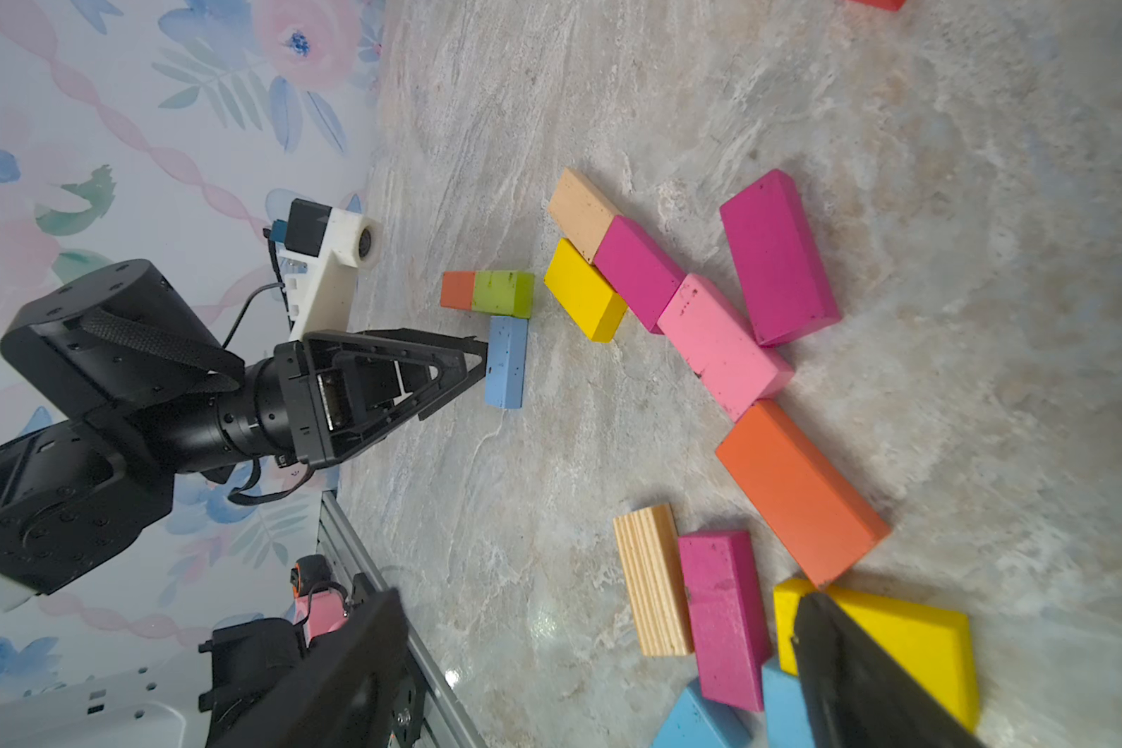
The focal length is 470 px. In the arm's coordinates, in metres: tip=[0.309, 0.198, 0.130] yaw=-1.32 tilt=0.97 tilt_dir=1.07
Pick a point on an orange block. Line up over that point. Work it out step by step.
Orange block: pixel (813, 509)
Spot straight below the gripper: (828, 535)
Offset right in the image ≈ -0.005 m
Offset up in the image ≈ 0.008 m
Image right, in the arm's axes = (cos(yaw), sin(yaw)) = (cos(-1.32), sin(-1.32)) = (0.248, -0.969)
Image up, in the arm's axes = (-sin(yaw), cos(yaw)) = (0.969, 0.248)
Move = offset right × image right + offset up × image up = -0.005 × (0.248, -0.969) + 0.008 × (0.969, 0.248) = (0.007, 0.007) m
Target = tip + move = (0.309, 0.198) + (0.007, 0.007) = (0.316, 0.205) m
Length of the move = √(0.007² + 0.007²) = 0.010 m
Lined up to begin with (within 0.02 m)? 0.010 < 0.02, so yes
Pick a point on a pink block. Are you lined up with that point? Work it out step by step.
Pink block: pixel (789, 300)
Spot straight below the gripper: (828, 535)
Offset right in the image ≈ -0.009 m
Offset up in the image ≈ 0.080 m
Image right, in the arm's axes = (cos(yaw), sin(yaw)) = (cos(-1.32), sin(-1.32)) = (0.248, -0.969)
Image up, in the arm's axes = (-sin(yaw), cos(yaw)) = (0.969, 0.248)
Move = offset right × image right + offset up × image up = -0.009 × (0.248, -0.969) + 0.080 × (0.969, 0.248) = (0.075, 0.029) m
Target = tip + move = (0.309, 0.198) + (0.075, 0.029) = (0.384, 0.227) m
Length of the move = √(0.075² + 0.029²) = 0.080 m
Lined up (within 0.02 m)? 0.080 ≥ 0.02, so no
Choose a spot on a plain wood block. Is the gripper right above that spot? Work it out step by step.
Plain wood block: pixel (648, 540)
Spot straight below the gripper: (828, 535)
Offset right in the image ≈ -0.087 m
Offset up in the image ≈ -0.017 m
Image right, in the arm's axes = (cos(yaw), sin(yaw)) = (cos(-1.32), sin(-1.32)) = (0.248, -0.969)
Image up, in the arm's axes = (-sin(yaw), cos(yaw)) = (0.969, 0.248)
Move = offset right × image right + offset up × image up = -0.087 × (0.248, -0.969) + (-0.017) × (0.969, 0.248) = (-0.038, 0.080) m
Target = tip + move = (0.309, 0.198) + (-0.038, 0.080) = (0.271, 0.278) m
Length of the move = √((-0.038)² + 0.080²) = 0.089 m
Lined up (within 0.02 m)? 0.089 ≥ 0.02, so no
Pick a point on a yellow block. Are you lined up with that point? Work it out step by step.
Yellow block: pixel (574, 279)
Spot straight below the gripper: (828, 535)
Offset right in the image ≈ -0.141 m
Offset up in the image ≈ 0.114 m
Image right, in the arm's axes = (cos(yaw), sin(yaw)) = (cos(-1.32), sin(-1.32)) = (0.248, -0.969)
Image up, in the arm's axes = (-sin(yaw), cos(yaw)) = (0.969, 0.248)
Move = offset right × image right + offset up × image up = -0.141 × (0.248, -0.969) + 0.114 × (0.969, 0.248) = (0.075, 0.165) m
Target = tip + move = (0.309, 0.198) + (0.075, 0.165) = (0.384, 0.363) m
Length of the move = √(0.075² + 0.165²) = 0.181 m
Lined up (within 0.02 m)? 0.181 ≥ 0.02, so no
